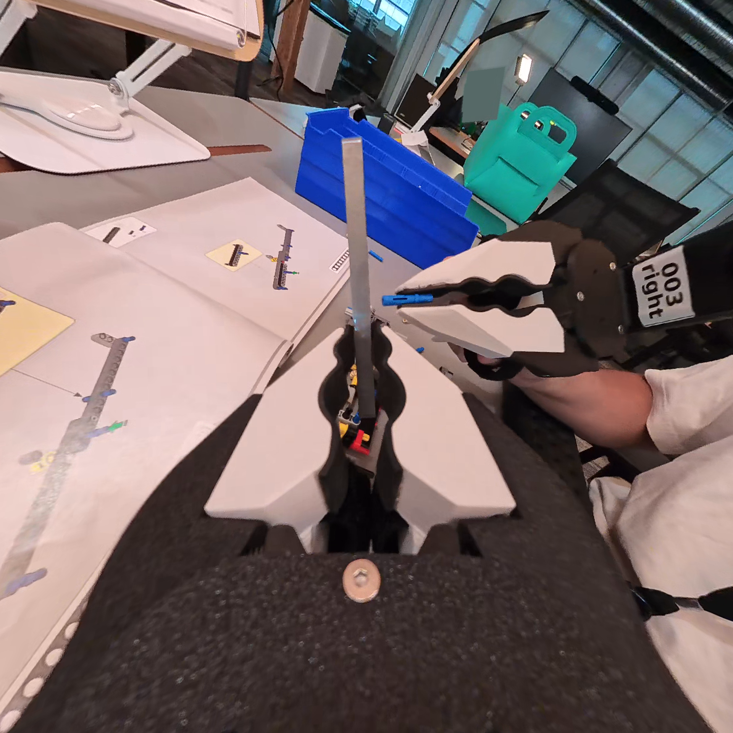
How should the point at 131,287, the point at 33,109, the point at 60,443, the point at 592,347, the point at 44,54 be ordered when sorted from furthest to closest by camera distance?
the point at 44,54
the point at 33,109
the point at 131,287
the point at 592,347
the point at 60,443

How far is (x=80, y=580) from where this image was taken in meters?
0.132

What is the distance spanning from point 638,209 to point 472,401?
4.647ft

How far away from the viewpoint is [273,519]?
0.063 metres

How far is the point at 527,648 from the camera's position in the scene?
0.043 metres

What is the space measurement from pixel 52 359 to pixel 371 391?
0.186 m

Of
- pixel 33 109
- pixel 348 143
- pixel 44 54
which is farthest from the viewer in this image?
pixel 44 54

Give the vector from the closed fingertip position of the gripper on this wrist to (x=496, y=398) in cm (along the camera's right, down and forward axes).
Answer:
(16.0, 5.4, 22.5)

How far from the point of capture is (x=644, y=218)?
3.355 feet

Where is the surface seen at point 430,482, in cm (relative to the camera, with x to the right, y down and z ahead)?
(1.4, 2.6, 6.9)

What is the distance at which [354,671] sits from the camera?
0.134 feet

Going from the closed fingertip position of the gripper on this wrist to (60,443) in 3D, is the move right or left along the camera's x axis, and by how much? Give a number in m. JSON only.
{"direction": "left", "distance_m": 0.155}

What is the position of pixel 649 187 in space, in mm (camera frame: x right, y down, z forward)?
(959, -608, 1043)

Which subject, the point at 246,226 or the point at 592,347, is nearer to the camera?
the point at 592,347

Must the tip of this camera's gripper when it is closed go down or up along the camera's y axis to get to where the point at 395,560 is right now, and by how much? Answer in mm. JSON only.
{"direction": "down", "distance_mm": 47}

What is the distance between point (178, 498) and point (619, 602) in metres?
0.084

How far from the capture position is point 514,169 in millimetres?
1119

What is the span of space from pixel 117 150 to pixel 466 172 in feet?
4.266

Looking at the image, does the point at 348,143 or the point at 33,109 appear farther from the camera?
the point at 33,109

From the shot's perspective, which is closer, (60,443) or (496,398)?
(60,443)

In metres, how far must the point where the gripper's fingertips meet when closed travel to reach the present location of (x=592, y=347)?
0.135

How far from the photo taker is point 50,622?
12.2cm

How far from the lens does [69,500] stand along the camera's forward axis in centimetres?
14.5

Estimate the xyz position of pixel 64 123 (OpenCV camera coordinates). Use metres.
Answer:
(-0.306, -0.246, 0.311)

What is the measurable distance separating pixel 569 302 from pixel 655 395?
0.307m

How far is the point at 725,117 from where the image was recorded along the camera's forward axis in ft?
14.879

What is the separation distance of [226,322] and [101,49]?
3.264m
